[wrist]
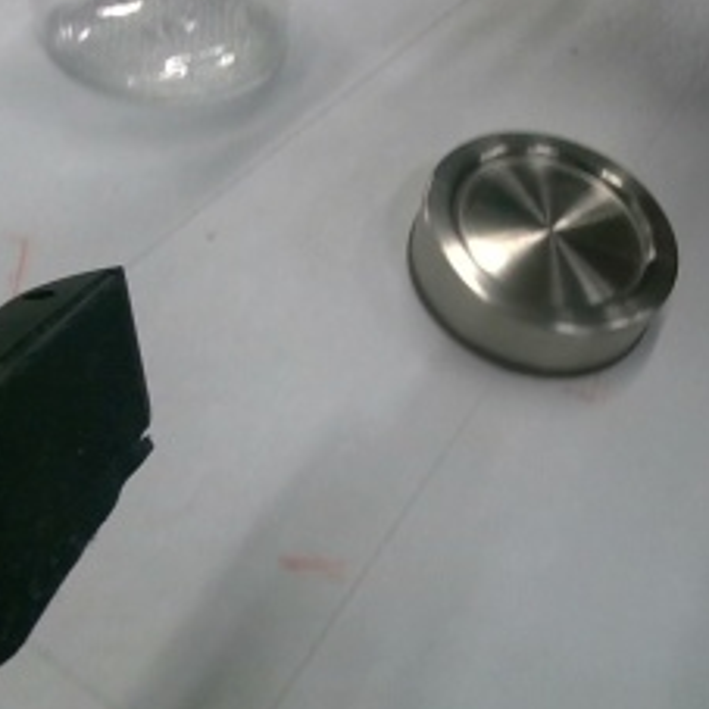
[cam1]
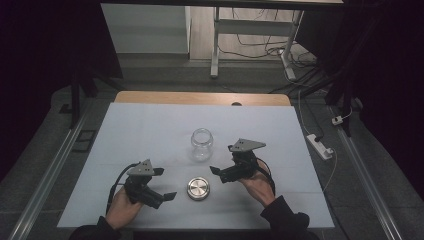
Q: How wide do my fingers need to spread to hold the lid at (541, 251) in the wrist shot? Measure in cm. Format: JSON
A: {"result_cm": 6.8}
